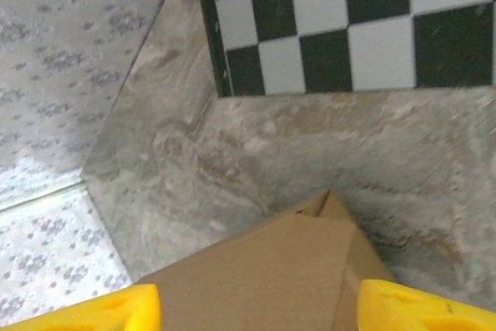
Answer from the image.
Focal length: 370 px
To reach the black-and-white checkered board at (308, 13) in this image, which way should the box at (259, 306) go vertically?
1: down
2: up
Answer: 2: up
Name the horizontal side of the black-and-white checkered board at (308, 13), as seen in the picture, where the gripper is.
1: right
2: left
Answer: 2: left
